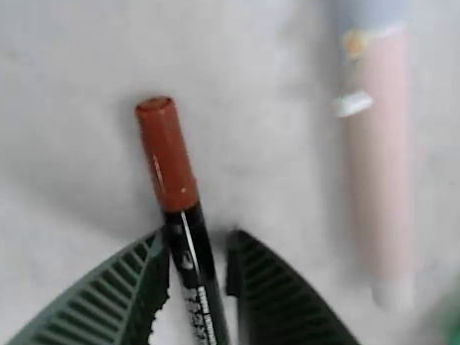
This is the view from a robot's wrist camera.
(1) Width across the red-brown cap, please. Answer in centimetres.
Solution: approximately 1.1 cm
(2) How long is the red-brown cap at its longest point in centimetres?
Solution: approximately 3.3 cm
(3) Guess how far the pink-and-blue pen is from the lens. Answer in centimetres.
Solution: approximately 11.7 cm
